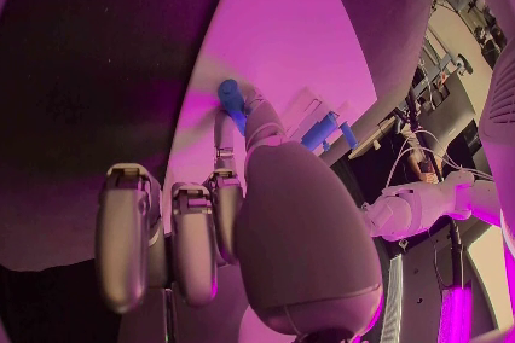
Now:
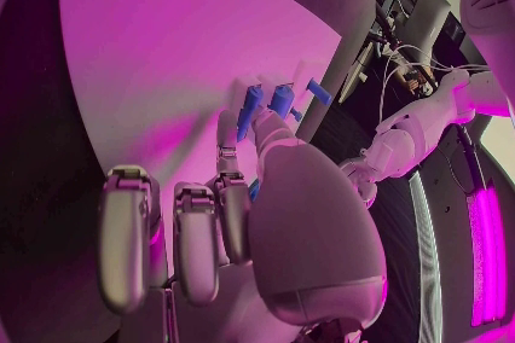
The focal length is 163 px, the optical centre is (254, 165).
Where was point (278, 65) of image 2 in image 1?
[332, 95]
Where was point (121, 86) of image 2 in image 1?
[249, 31]
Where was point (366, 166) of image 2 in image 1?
[366, 217]
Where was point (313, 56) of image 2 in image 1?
[354, 102]
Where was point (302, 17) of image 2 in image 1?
[361, 68]
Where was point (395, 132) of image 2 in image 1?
[398, 199]
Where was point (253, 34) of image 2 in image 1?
[331, 61]
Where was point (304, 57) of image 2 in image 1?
[348, 99]
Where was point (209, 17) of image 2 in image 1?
[317, 31]
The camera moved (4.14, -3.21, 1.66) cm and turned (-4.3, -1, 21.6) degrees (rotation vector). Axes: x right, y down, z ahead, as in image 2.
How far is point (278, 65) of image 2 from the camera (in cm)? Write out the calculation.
Match in image 1: (332, 95)
Lens distortion: too large to triangulate
Depth ≈ 16.6 cm
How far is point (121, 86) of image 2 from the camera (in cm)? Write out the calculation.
Match in image 1: (249, 31)
Lens distortion: too large to triangulate
Depth ≈ 6.2 cm
